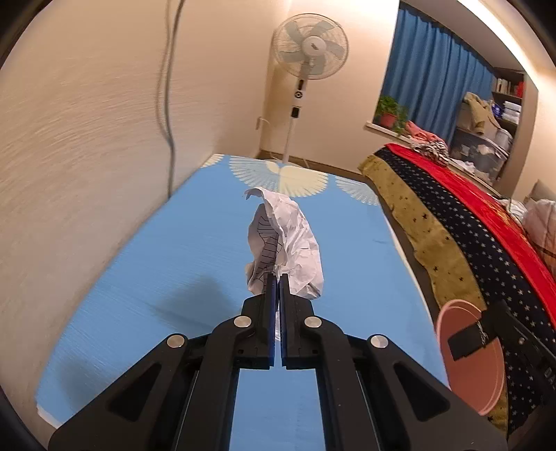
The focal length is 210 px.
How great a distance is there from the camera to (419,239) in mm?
599

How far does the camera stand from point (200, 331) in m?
0.193

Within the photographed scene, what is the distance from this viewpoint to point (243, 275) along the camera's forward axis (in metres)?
0.268

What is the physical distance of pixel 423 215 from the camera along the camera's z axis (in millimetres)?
598

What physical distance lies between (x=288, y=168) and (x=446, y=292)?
0.557 metres

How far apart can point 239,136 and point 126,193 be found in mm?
694

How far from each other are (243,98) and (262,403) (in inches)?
34.67

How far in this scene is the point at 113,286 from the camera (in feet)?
0.643

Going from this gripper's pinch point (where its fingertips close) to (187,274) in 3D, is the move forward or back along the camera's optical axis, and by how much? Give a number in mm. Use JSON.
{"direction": "forward", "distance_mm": 117}

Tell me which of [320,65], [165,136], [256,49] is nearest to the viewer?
[165,136]

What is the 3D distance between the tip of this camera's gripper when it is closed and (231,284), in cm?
13.9

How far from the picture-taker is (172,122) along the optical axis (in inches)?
12.32

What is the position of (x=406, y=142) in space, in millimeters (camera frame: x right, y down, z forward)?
(1016, -674, 1389)

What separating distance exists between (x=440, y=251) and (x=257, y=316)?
62.1 centimetres

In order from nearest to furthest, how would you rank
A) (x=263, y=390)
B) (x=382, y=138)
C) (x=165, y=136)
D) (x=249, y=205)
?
1. (x=263, y=390)
2. (x=165, y=136)
3. (x=249, y=205)
4. (x=382, y=138)

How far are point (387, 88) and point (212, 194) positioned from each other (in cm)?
218.0

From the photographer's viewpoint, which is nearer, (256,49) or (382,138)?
(256,49)

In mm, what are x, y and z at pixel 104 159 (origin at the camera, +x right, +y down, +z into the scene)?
(-205, -80, 182)

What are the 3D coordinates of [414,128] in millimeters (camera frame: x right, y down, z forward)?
(1260, -911, 1532)

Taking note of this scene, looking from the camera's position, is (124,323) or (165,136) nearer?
(124,323)

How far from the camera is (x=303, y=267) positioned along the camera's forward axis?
0.140 metres

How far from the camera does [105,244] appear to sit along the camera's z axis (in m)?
0.215

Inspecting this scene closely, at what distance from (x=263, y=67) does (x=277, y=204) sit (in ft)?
3.551

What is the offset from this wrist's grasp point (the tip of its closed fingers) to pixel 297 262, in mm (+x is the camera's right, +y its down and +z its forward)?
(13, -12, 9)

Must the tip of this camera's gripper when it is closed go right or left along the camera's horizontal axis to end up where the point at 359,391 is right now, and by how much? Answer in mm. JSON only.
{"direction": "right", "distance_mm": 23}

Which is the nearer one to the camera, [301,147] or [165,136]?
[165,136]

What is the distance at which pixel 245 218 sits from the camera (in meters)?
0.370
